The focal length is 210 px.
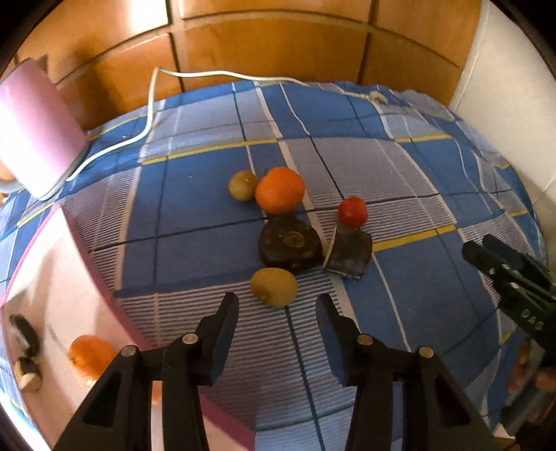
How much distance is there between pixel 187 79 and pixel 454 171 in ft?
1.644

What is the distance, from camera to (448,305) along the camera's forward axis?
137 mm

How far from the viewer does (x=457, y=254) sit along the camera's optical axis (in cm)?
16.3

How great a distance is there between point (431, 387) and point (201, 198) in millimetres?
203

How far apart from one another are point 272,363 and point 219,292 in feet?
0.196

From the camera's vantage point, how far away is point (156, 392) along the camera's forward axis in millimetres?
98

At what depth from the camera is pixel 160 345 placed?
0.119 m

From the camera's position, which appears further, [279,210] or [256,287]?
[279,210]

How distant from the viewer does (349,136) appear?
0.805 feet

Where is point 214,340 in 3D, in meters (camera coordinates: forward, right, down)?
(0.073, -0.023, 0.038)

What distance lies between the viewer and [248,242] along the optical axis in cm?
16.4

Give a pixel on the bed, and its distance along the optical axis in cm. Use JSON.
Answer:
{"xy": [195, 194], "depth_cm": 18.7}

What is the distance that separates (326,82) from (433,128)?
0.833ft

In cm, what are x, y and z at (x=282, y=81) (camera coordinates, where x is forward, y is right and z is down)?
(30.0, 1.1, -28.6)

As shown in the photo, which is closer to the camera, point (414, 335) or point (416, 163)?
point (414, 335)

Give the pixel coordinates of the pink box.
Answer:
(80, 305)

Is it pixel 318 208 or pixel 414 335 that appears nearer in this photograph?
pixel 414 335

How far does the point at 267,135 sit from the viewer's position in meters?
0.235

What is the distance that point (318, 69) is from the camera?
0.337 m
